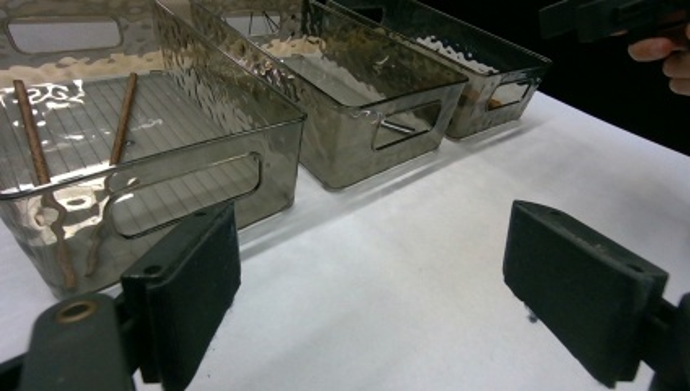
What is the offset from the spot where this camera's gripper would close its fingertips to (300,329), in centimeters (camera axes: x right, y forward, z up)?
(-3.4, 8.1, -6.6)

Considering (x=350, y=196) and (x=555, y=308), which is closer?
(x=555, y=308)

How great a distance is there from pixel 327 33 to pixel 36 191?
0.39 metres

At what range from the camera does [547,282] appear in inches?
3.18

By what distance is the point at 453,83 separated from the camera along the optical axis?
30.7 centimetres

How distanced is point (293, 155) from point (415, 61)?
0.20 metres

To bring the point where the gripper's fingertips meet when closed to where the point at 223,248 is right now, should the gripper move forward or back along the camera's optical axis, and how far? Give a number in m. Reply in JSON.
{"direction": "back", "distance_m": 0.025}

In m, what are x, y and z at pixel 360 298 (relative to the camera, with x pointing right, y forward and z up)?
(0.009, 0.216, -0.063)

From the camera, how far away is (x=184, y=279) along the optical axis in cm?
6.9

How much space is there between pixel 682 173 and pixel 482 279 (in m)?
0.38

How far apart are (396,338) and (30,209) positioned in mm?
184

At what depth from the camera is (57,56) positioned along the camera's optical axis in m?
0.33

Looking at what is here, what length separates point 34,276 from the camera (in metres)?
0.19

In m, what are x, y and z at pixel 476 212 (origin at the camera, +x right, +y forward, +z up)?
(0.111, 0.300, -0.014)

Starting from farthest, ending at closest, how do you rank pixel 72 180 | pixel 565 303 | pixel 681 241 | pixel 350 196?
pixel 681 241, pixel 350 196, pixel 72 180, pixel 565 303

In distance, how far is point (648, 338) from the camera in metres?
0.06

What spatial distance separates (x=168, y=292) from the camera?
63mm

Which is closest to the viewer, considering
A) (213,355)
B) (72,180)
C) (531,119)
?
(72,180)

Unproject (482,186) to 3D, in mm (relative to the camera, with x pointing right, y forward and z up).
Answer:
(129, 332, 9)

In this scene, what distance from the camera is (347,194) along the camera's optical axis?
11.39 inches

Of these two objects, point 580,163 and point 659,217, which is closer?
point 659,217

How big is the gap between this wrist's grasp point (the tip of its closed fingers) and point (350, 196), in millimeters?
175

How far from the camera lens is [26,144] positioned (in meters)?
0.27

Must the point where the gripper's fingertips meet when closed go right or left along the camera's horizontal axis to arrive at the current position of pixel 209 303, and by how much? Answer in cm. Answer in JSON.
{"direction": "left", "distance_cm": 4.0}

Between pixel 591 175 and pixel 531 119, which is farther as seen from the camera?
pixel 531 119

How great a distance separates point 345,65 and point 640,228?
1.176ft

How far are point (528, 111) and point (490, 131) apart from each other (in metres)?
0.11
